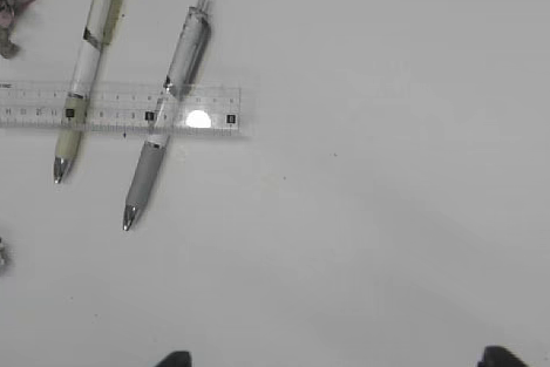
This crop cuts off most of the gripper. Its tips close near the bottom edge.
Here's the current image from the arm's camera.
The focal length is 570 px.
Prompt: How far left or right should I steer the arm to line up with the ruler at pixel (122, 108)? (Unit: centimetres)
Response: 12.1 centimetres to the left

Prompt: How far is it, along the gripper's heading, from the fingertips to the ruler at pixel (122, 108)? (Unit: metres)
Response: 0.255 metres

